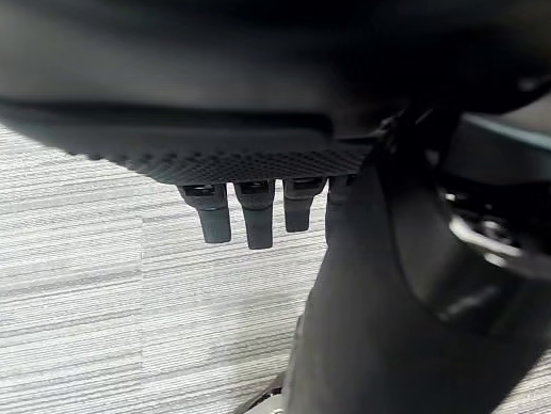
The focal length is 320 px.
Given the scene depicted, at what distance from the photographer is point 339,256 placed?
2.96 inches

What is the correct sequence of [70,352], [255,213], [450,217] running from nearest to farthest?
1. [450,217]
2. [255,213]
3. [70,352]

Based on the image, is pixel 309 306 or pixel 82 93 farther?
pixel 309 306

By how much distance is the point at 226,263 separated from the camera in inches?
24.02

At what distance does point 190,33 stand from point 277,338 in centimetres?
57.5

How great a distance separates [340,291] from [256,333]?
1.754ft

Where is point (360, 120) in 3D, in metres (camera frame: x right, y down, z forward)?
(0.017, -0.017, 0.062)

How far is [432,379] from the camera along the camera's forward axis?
62 millimetres

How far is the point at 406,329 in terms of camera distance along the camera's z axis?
61 mm

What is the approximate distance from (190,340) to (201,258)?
144 mm

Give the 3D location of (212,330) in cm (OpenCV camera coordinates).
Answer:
(-11.1, 21.7, 56.8)

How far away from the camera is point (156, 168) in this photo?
0.270 ft

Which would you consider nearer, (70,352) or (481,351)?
(481,351)

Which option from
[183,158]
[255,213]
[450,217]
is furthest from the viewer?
[255,213]

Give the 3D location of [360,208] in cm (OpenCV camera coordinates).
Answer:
(1.8, 0.0, 6.8)

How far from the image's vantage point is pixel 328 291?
78mm

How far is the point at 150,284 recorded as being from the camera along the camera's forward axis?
1.950 feet

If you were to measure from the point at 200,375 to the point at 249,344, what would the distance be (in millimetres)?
94

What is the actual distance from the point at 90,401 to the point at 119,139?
0.626 meters

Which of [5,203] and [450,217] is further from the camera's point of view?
[5,203]

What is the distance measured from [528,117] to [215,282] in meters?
0.584

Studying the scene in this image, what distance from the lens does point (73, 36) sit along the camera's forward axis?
48mm

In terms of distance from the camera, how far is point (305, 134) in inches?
2.55
